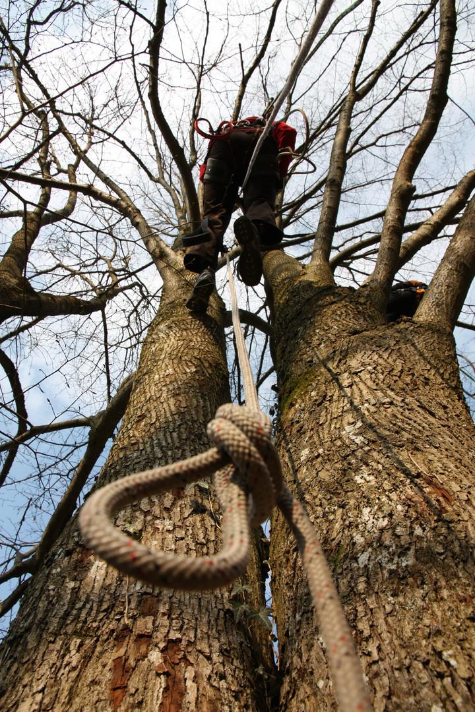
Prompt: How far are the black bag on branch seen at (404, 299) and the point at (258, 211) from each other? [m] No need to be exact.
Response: 0.9

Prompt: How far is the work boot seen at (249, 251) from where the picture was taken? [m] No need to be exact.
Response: 2.2

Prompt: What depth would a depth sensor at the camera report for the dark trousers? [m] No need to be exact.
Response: 2.5

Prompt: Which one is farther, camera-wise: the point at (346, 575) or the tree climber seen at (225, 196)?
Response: tree climber seen at (225, 196)

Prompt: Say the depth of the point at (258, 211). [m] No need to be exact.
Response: 2.3

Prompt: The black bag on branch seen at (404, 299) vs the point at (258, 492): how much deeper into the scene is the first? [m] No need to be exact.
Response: 1.8

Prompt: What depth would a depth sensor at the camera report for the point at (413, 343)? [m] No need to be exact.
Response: 1.7

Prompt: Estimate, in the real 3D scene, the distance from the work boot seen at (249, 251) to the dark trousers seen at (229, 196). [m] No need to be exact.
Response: 0.4

